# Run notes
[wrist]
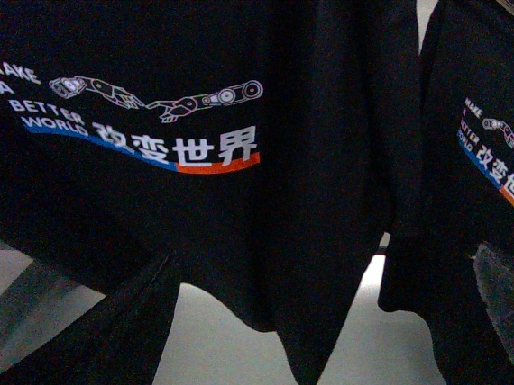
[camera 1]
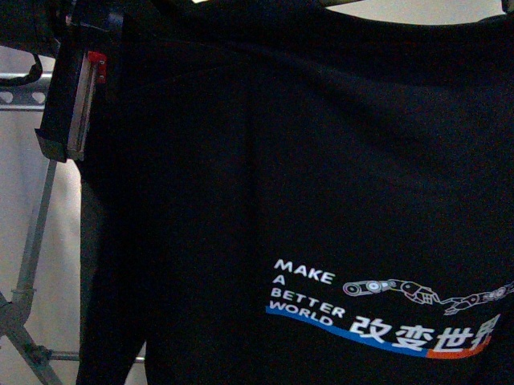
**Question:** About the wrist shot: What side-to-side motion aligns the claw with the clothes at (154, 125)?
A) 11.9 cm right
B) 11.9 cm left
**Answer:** B

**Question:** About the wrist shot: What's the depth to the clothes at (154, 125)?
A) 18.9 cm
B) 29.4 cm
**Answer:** B

